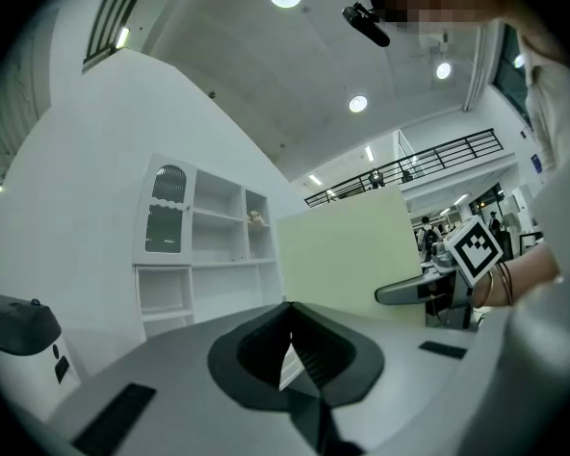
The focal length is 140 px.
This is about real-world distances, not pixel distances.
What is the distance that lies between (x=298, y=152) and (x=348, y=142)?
6.135ft

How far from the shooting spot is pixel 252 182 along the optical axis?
1.601m

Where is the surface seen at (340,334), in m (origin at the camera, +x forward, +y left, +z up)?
(0.061, -0.028, -0.054)

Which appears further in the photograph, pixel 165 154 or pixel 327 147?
pixel 327 147

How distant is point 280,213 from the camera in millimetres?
1852

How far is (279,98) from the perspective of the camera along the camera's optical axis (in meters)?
3.287

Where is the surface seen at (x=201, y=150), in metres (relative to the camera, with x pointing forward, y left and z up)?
(1.158, 0.773, 0.721)

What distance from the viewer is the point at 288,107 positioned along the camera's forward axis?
354.0 centimetres

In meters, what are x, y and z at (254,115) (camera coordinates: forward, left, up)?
(3.664, 0.907, 3.331)

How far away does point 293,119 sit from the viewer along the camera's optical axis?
3936 millimetres

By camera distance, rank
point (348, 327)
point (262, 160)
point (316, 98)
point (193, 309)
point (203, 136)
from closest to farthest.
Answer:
point (348, 327) → point (193, 309) → point (203, 136) → point (262, 160) → point (316, 98)

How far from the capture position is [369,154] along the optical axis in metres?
5.242

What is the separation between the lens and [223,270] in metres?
1.025

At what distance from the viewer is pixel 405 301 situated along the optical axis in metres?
0.153

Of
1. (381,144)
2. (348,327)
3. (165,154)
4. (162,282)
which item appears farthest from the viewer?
(381,144)

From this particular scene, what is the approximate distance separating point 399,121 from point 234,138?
5479mm

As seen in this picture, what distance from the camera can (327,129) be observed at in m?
4.241

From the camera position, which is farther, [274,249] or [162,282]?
[274,249]

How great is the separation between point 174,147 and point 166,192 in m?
0.625

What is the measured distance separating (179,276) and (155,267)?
267 millimetres

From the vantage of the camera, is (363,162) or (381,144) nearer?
(381,144)

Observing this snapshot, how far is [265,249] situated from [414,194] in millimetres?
4844

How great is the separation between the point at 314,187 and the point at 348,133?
2.661 metres
